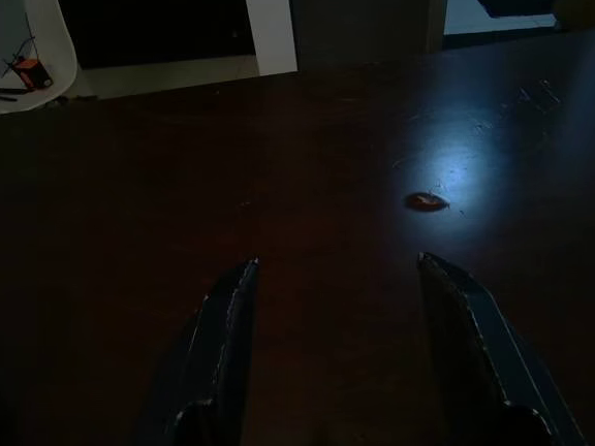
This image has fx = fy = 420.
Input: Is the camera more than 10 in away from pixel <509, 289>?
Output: no
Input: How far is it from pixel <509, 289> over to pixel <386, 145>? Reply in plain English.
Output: Approximately 6.1 in.
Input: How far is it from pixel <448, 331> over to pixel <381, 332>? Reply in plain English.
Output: My estimate is 4.9 in.
